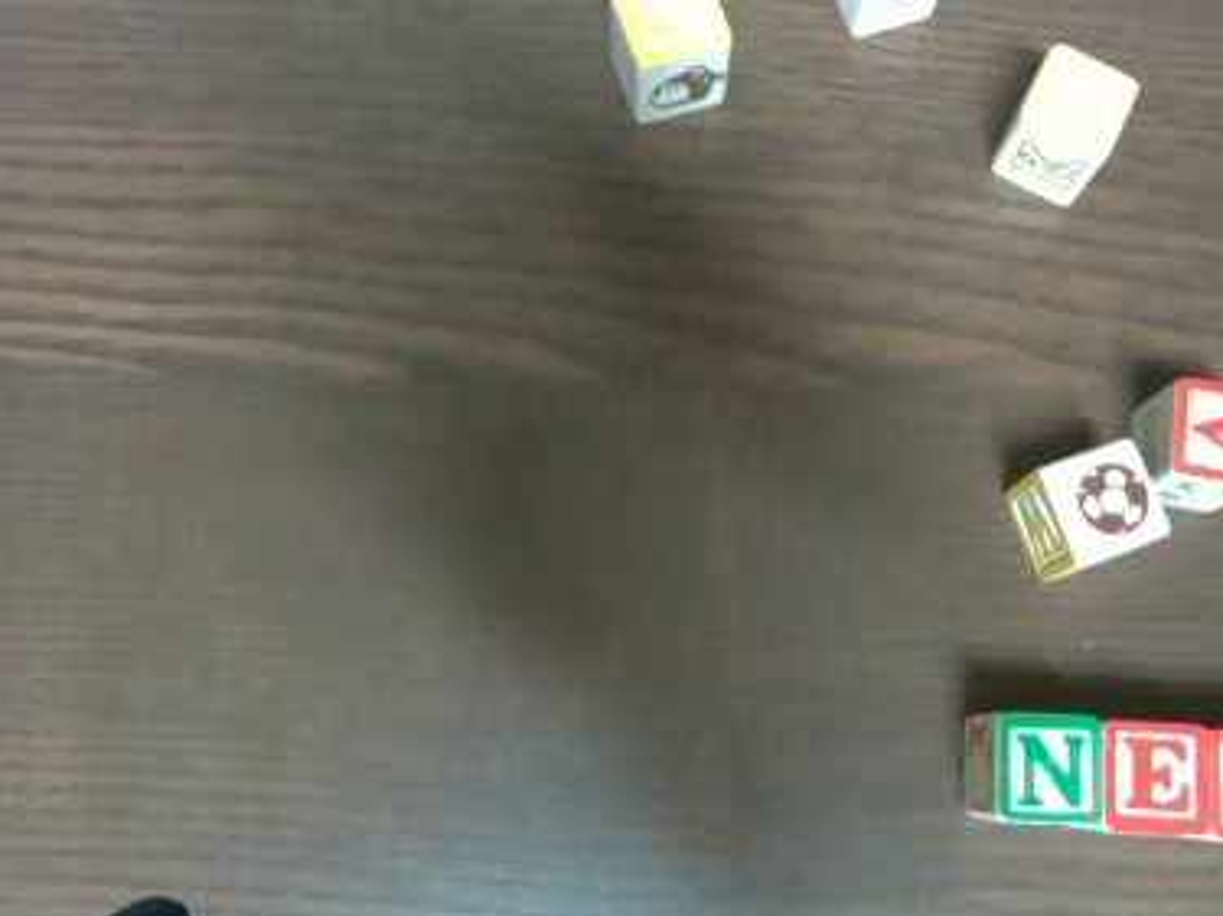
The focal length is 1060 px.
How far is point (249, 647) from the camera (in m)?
0.305
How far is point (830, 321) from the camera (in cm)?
33.4
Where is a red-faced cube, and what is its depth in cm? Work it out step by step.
Pixel: (1208, 422)
Edges: (1205, 379), (1205, 510)
Size in pixels = 510 - 379 = 131 px
Actual size ≈ 3.8 cm
Depth = focal length × actual size / size in pixels = 1060 × 3.8 / 131 = 30.7 cm
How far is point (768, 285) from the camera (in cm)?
33.5
